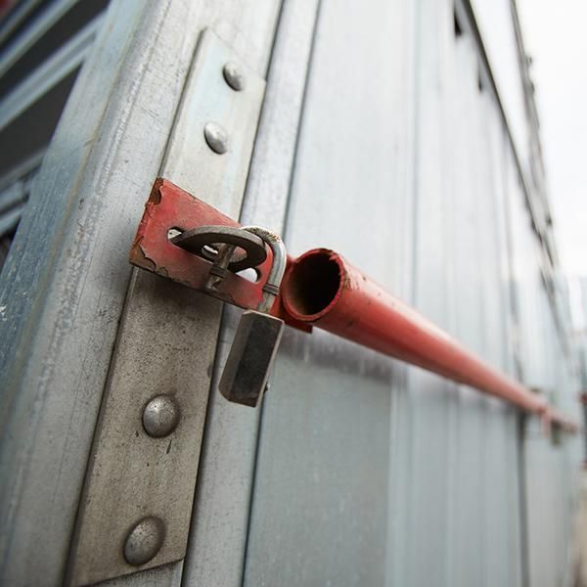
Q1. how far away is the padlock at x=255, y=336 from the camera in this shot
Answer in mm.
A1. 179

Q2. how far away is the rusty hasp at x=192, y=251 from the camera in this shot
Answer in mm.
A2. 199

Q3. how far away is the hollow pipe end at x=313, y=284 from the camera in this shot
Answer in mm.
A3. 269

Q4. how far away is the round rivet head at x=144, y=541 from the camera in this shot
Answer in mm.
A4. 193

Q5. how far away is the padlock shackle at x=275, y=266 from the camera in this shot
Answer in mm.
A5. 202

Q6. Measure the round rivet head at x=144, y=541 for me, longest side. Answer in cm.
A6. 2.4

